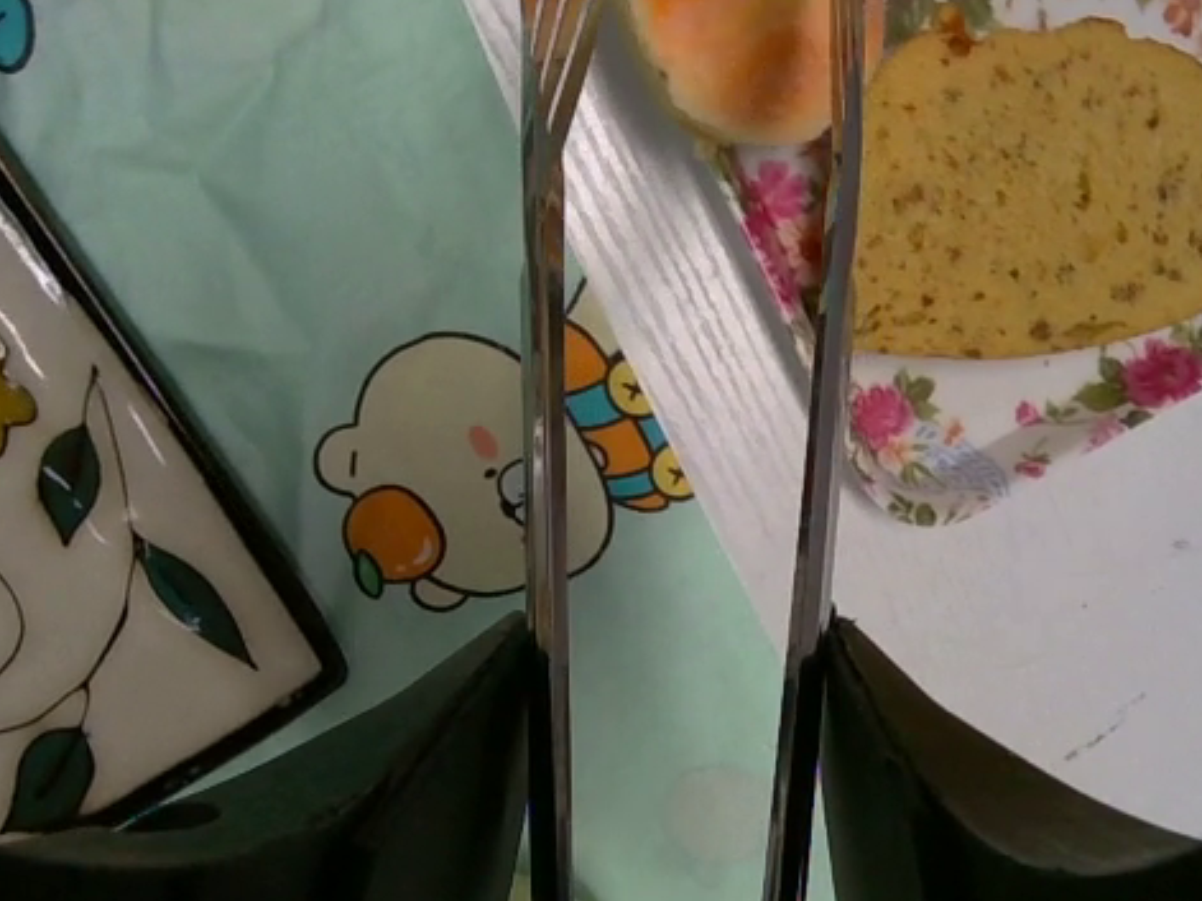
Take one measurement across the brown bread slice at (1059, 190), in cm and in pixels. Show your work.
True size: about 7.6 cm
Edge pixels: (1049, 354), (1070, 23)
Size in pixels = sqrt((1070 - 1049)^2 + (354 - 23)^2) = 332 px
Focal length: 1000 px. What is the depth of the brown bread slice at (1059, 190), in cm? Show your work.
Depth = focal length * true size / size in pixels = 1000 * 7.6 / 332 = 22.9 cm
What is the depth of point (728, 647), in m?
0.281
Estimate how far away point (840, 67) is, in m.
0.207
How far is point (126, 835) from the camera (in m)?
0.069
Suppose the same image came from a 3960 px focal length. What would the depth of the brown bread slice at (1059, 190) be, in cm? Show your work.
Depth = focal length * true size / size in pixels = 3960 * 7.6 / 332 = 90.7 cm
